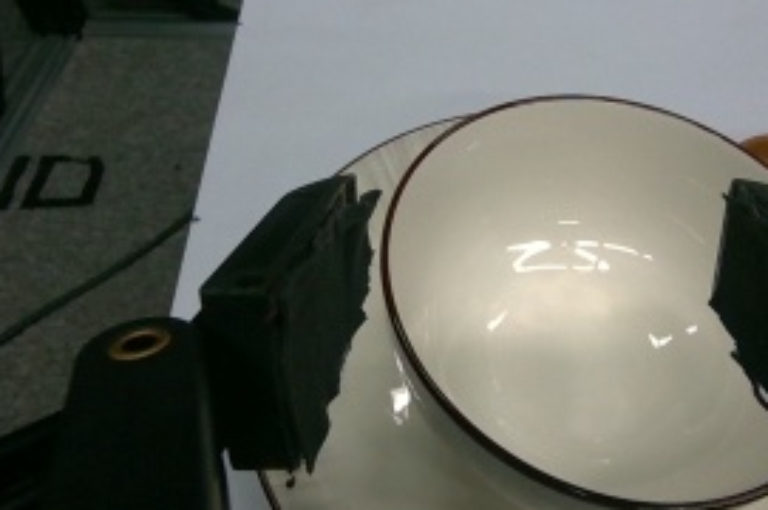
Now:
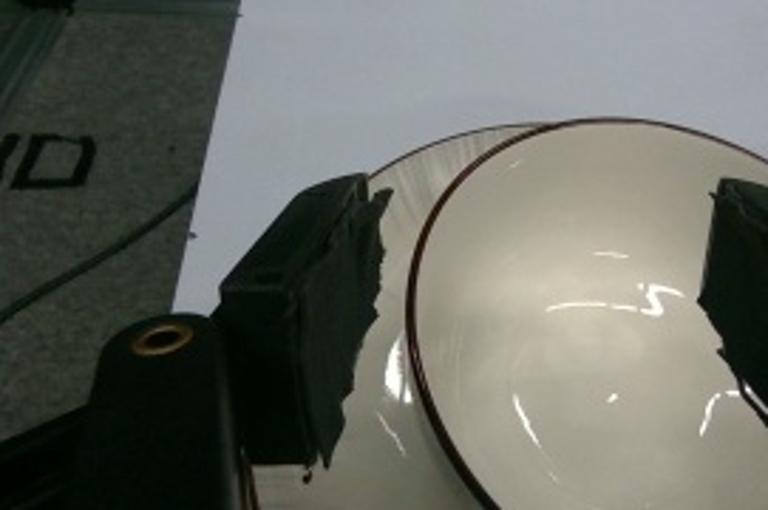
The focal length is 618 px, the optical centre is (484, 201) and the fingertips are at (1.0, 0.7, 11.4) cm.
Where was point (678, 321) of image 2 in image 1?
[649, 285]
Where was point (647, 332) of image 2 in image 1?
[615, 296]
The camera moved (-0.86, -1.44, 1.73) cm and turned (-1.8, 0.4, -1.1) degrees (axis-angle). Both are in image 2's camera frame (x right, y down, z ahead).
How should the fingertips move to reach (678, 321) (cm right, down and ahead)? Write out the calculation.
Same point in image 1: (649, 285)
Lens distortion: small
Without the rotation = (649, 285) rotated by (1.8, -0.4, 1.1) degrees = (642, 268)
Disparity in y = 268 - 321 = -53 px
Pixels from centre = 268 - 201 = 67 px
Depth = (focal length * move down - pixels from centre * move ahead) / disparity = (618 * (-1.44) - 67 * 1.73) / (-53) = (-889.92 - 115.91) / (-53) = -1005.83 / (-53) = 19.0 cm
Right of the camera = (x - centre x) * depth / focal length = (678 - 484) * 19.0 / 618 = 6.0 cm
Down from the camera = (y - centre y) * depth / focal length = (321 - 201) * 19.0 / 618 = 3.7 cm
Offset = (right, down, depth) - fingertips = (6.0, 3.7, 19.0) - (1.0, 0.7, 11.4) = (5.0, 3.0, 7.6) cm
Between the fingers? no
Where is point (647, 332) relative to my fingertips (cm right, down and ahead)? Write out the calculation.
Same point in image 1: (615, 296)
Lens distortion: small
Without the rotation = (615, 296) rotated by (1.8, -0.4, 1.1) degrees = (608, 279)
Disparity in y = 279 - 332 = -53 px
Pixels from centre = 279 - 201 = 78 px
Depth = (focal length * move down - pixels from centre * move ahead) / disparity = (618 * (-1.44) - 78 * 1.73) / (-53) = (-889.92 - 134.94) / (-53) = -1024.86 / (-53) = 19.3 cm
Right of the camera = (x - centre x) * depth / focal length = (647 - 484) * 19.3 / 618 = 5.1 cm
Down from the camera = (y - centre y) * depth / focal length = (332 - 201) * 19.3 / 618 = 4.1 cm
Offset = (right, down, depth) - fingertips = (5.1, 4.1, 19.3) - (1.0, 0.7, 11.4) = (4.1, 3.4, 7.9) cm
Between the fingers? no
